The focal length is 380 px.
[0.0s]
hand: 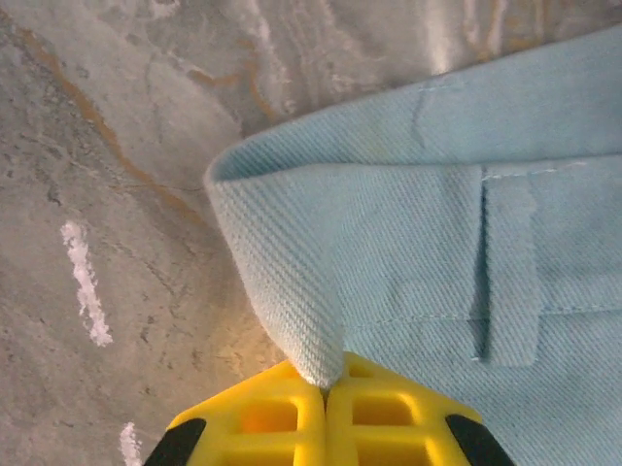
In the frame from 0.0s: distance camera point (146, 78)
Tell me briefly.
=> Looks like 8.8 centimetres.
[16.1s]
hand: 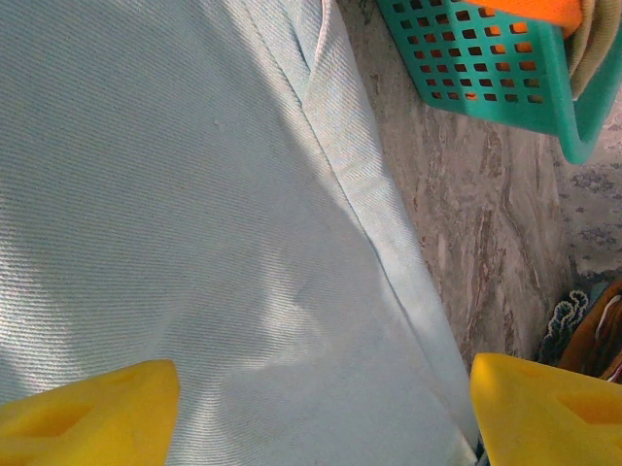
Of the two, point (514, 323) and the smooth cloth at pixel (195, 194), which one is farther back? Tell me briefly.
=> Point (514, 323).
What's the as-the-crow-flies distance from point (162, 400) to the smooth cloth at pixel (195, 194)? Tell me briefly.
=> Roughly 7.7 centimetres in a straight line.
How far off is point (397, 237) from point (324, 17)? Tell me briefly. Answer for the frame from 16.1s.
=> Roughly 11.9 centimetres in a straight line.
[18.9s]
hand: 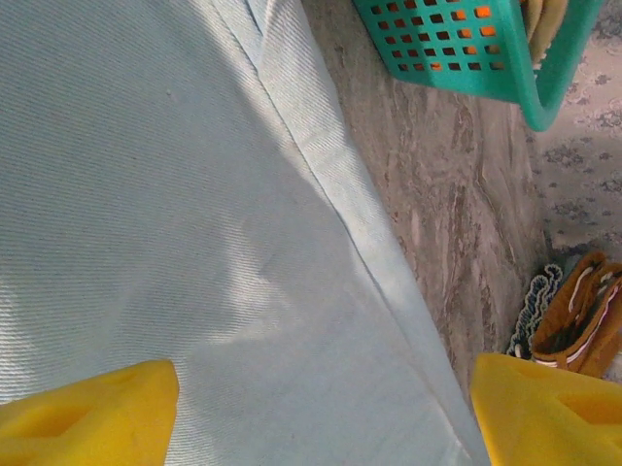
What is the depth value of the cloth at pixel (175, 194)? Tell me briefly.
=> Somewhere near 14.6 centimetres.
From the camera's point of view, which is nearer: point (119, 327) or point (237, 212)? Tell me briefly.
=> Should be point (119, 327).
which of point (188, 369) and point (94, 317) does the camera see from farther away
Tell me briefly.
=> Point (188, 369).
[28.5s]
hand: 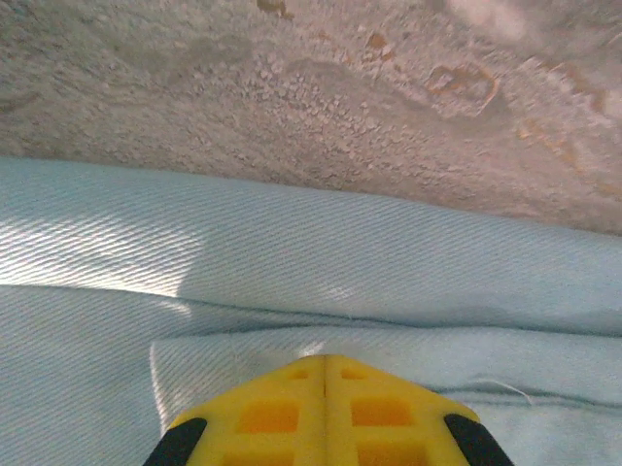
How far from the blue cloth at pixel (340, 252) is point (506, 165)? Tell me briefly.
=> ~6.4 centimetres
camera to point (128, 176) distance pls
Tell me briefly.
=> It's 9.7 centimetres away.
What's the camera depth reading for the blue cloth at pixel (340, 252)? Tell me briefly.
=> The camera is 10.0 centimetres from the blue cloth at pixel (340, 252).
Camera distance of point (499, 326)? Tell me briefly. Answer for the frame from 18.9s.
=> It's 52.6 centimetres away.
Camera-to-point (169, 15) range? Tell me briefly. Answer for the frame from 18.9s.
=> Around 13.4 centimetres.
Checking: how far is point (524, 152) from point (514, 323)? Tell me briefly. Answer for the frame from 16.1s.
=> Around 21.3 centimetres, point to point.
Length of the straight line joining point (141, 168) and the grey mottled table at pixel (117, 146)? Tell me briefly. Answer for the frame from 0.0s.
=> It's about 0.7 centimetres.
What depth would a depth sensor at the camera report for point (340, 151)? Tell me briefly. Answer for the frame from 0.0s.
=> Approximately 9.7 centimetres.
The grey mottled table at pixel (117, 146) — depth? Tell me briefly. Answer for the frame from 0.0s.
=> I'd say 8.9 centimetres.
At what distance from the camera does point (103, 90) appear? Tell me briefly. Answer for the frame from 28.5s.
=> Maybe 11.7 centimetres.
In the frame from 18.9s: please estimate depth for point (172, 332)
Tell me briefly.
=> 15.4 centimetres from the camera.
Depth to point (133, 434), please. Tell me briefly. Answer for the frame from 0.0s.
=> Close to 9.5 centimetres.
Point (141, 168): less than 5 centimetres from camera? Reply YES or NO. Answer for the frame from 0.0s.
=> NO
